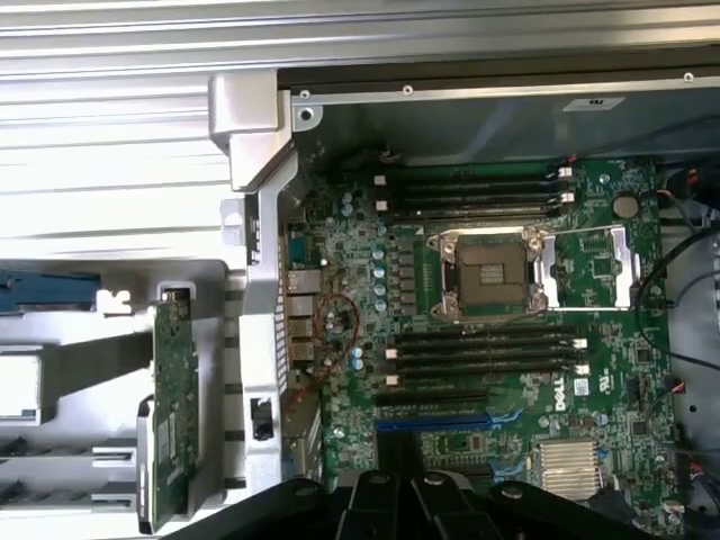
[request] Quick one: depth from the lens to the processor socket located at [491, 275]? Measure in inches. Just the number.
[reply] 14.3
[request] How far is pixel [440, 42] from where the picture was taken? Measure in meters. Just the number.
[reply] 0.389
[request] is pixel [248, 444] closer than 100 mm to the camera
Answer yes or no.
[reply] No
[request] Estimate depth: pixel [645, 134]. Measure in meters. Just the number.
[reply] 0.308
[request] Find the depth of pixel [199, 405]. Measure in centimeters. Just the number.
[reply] 36.6
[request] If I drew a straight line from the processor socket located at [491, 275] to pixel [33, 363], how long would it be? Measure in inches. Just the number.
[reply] 12.4
